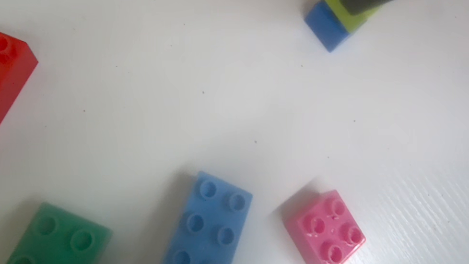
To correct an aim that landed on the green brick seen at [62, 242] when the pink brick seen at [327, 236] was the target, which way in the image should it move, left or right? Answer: right
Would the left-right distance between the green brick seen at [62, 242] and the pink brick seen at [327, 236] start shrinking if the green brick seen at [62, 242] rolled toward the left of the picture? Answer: no
